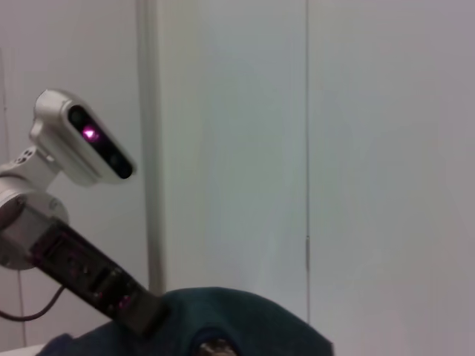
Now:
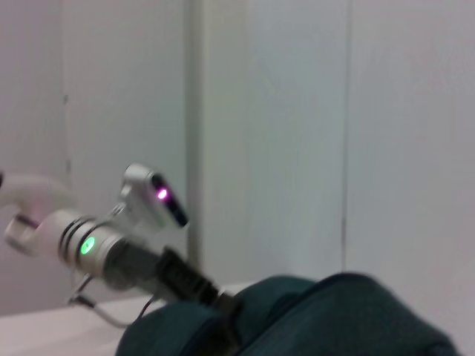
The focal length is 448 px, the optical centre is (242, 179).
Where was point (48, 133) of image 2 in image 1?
out of view
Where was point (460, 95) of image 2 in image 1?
[448, 105]
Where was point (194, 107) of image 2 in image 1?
[152, 110]
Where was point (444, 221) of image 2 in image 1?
[430, 268]
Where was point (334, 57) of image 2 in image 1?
[291, 55]
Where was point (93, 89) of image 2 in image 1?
[34, 93]
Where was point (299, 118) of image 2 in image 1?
[255, 128]
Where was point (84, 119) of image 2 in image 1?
[26, 127]
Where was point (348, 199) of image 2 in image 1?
[312, 229]
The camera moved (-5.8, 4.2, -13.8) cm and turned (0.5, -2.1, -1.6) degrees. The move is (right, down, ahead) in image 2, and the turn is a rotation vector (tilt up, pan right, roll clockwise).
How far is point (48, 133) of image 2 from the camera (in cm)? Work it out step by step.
Match in image 1: out of view, so can't triangulate
Depth by eye: about 144.8 cm
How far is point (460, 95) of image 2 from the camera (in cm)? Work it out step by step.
Match in image 1: (448, 105)
Lens distortion: small
Corrected for the turn = (448, 105) rotated by (-0.5, 2.1, 1.6) degrees = (470, 114)
Parallax in y = 114 - 95 = 19 px
Pixels from centre = 114 - 179 = -65 px
Depth = (focal length * move down - pixels from centre * move ahead) / parallax = (448 * 4.2 - (-65) * (-13.8)) / 19 = (1881.6 - 897) / 19 = 984.6 / 19 = 51.8 cm
